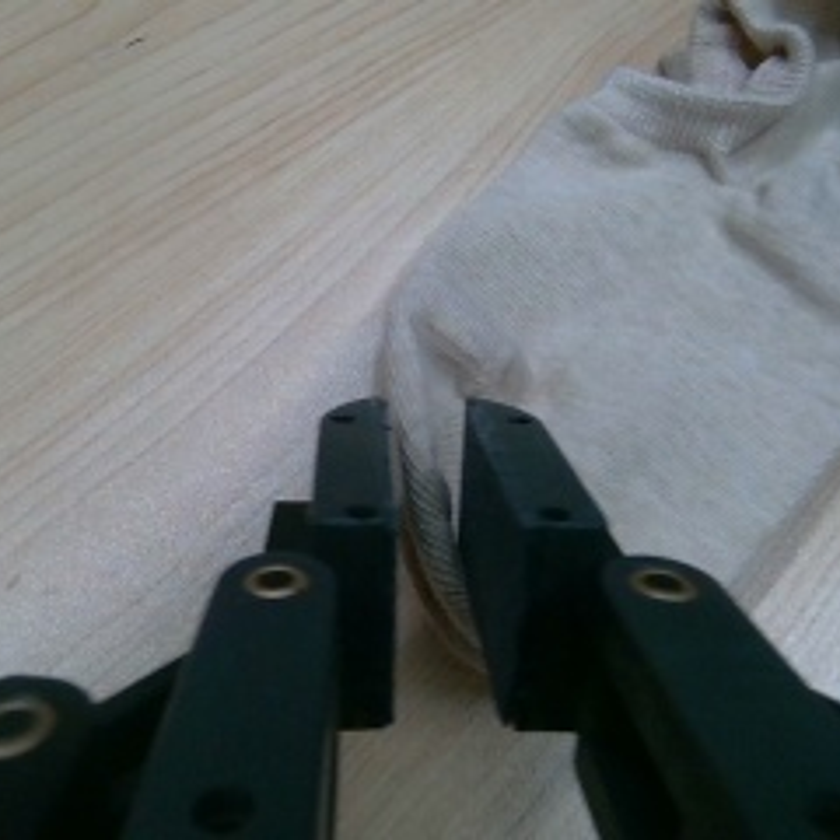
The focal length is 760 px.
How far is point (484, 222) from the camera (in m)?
0.163
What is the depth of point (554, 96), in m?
0.200
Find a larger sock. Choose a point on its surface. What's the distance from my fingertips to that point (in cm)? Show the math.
Where the fingertips would meet: pixel (415, 471), depth ≈ 11.4 cm
Larger sock: pixel (691, 285), depth ≈ 16.1 cm
Ahead = object depth - fingertip depth = 16.1 - 11.4 = 4.7 cm
Right of the fingertips ≈ 6.3 cm
Down from the fingertips ≈ -3.6 cm
Straight-line distance = sqrt(ahead^2 + right^2 + down^2) = sqrt(4.7^2 + 6.3^2 + (-3.6)^2) = 8.6 cm
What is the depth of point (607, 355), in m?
0.148
